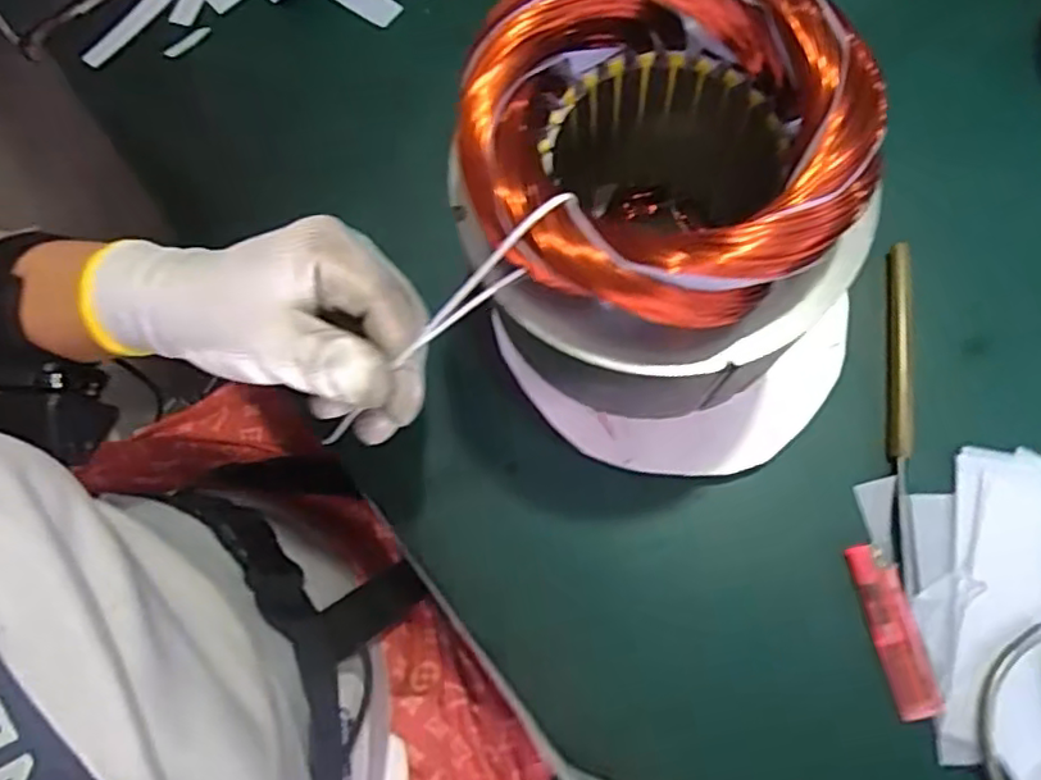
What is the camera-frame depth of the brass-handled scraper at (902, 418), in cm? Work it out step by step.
Edge pixels: (896, 243), (904, 586)
Actual size across the line of sight ~ 17.8 cm
Size in the image = sqrt((904 - 896)**2 + (586 - 243)**2) = 343 px
Focal length ~ 730 px
Distance = focal length * actual size / size in the image = 730 * 17.8 / 343 = 37.9 cm
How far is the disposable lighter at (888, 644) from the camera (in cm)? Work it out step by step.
Edge pixels: (865, 545), (924, 721)
Actual size across the line of sight ~ 8.9 cm
Size in the image = sqrt((924 - 865)**2 + (721 - 545)**2) = 186 px
Distance = focal length * actual size / size in the image = 730 * 8.9 / 186 = 34.9 cm
